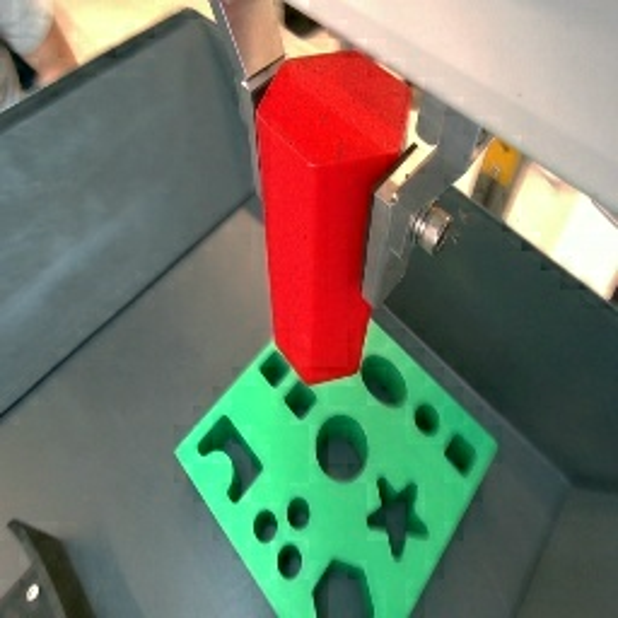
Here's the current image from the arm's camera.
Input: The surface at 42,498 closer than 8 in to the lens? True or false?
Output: false
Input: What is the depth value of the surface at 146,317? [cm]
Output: approx. 50.4 cm
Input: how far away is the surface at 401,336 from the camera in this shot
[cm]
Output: approx. 48.3 cm
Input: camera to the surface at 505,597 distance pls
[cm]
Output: approx. 36.0 cm
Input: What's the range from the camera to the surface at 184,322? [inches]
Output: approx. 19.8 in
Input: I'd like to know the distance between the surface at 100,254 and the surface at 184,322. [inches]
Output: approx. 4.8 in
